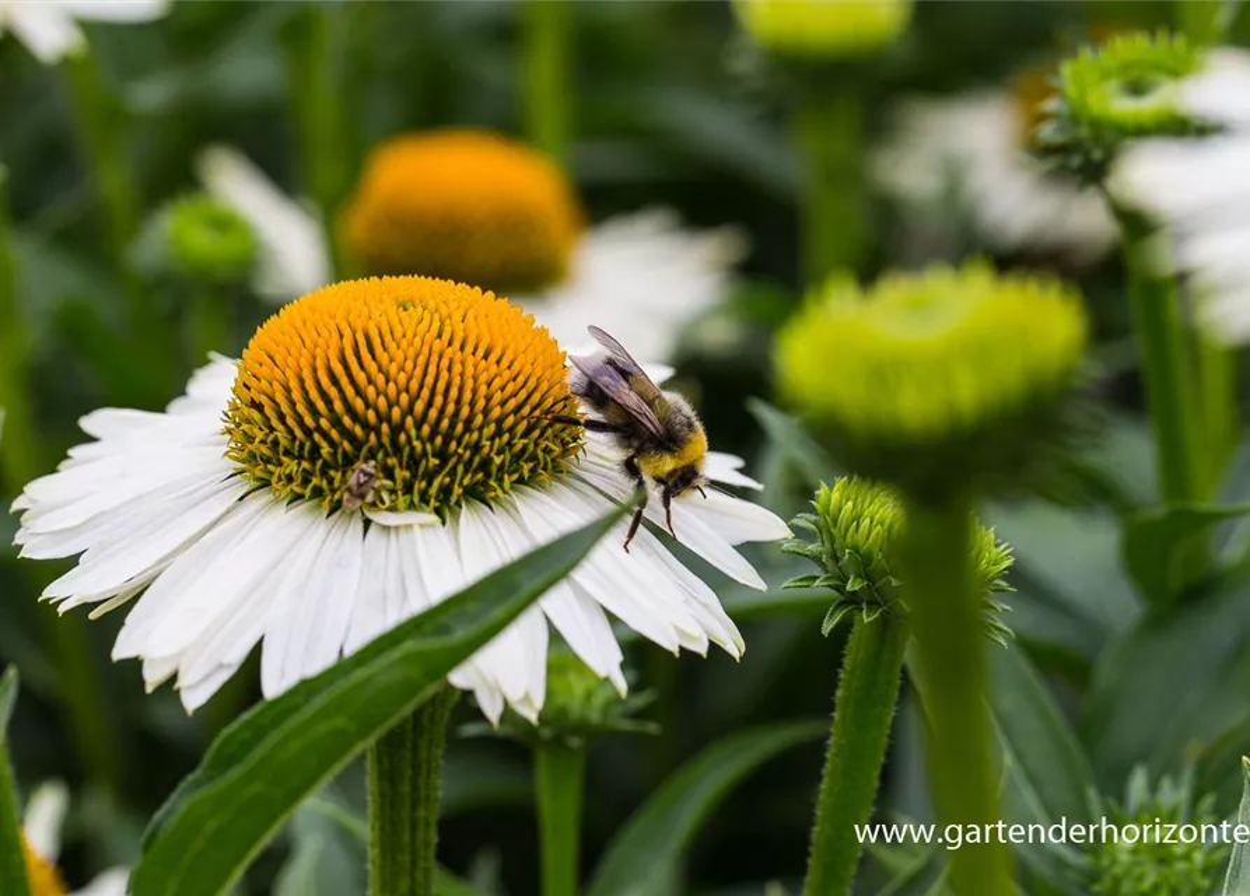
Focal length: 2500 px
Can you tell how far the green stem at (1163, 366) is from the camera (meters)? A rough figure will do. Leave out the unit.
0.34
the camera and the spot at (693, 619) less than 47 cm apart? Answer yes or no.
Yes
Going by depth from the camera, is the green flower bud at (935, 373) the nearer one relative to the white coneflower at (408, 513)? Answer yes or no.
Yes
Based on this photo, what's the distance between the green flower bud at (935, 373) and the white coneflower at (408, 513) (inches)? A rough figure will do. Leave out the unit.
3
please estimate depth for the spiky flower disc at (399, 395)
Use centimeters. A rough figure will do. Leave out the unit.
27
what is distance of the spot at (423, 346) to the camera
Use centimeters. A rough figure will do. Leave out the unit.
27
